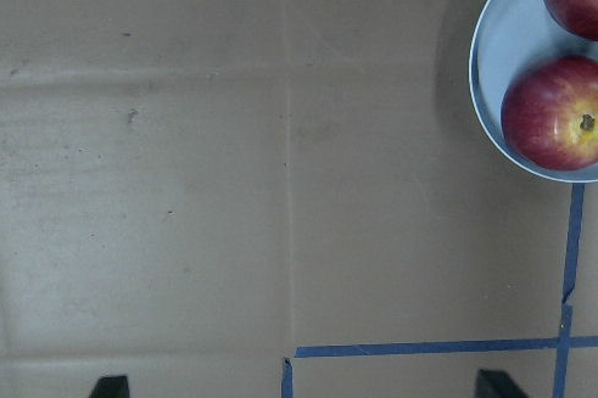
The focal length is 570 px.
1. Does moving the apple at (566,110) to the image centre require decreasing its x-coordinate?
Yes
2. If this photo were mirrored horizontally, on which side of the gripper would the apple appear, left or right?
Left
